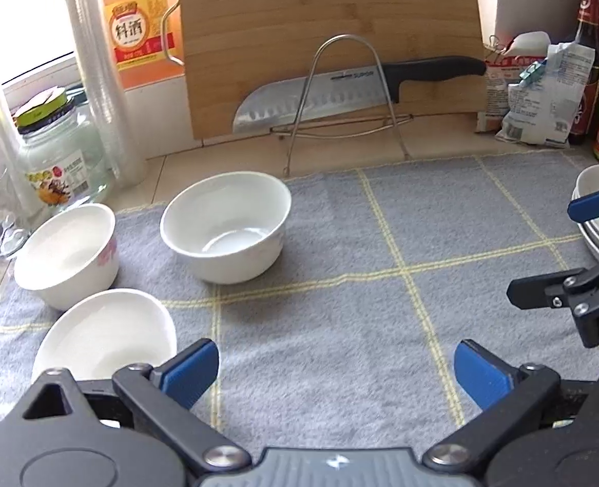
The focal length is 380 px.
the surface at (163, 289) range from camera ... 30.8 centimetres
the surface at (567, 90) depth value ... 38.1 centimetres
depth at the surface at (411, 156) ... 43.7 centimetres
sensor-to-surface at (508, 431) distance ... 6.1 centimetres
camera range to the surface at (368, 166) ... 42.6 centimetres
